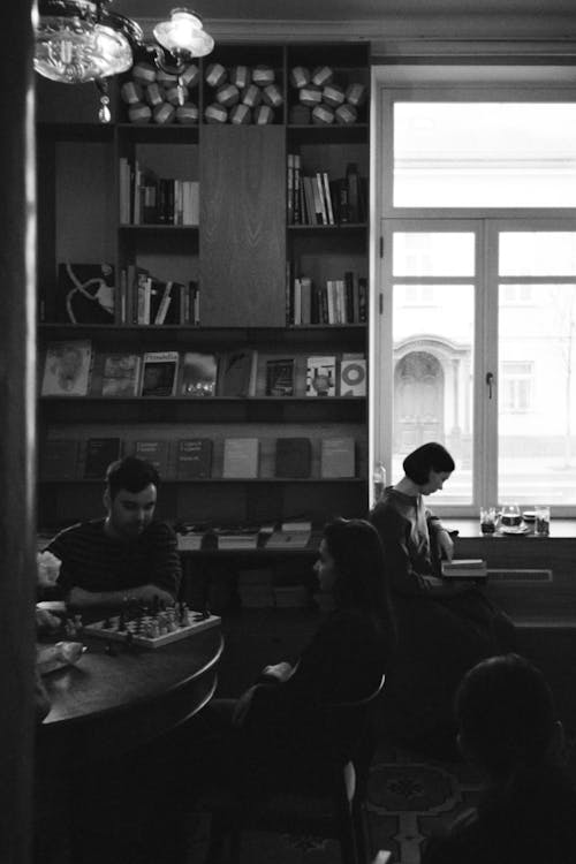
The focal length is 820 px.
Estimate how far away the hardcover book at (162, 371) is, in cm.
441.4
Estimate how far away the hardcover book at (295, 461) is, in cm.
436.7
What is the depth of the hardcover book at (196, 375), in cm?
444.1
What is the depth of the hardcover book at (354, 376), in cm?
436.3
